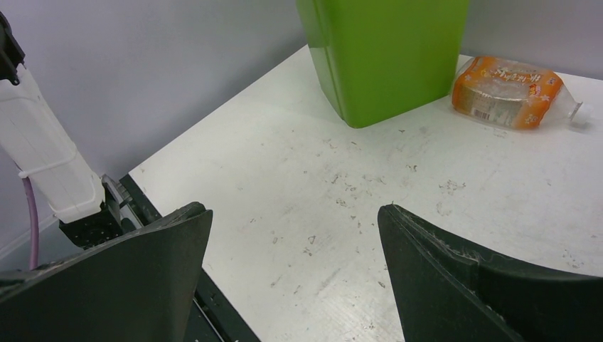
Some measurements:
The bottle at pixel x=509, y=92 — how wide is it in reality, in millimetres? Around 110 mm across.
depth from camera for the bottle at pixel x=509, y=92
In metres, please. 0.493 m or so.
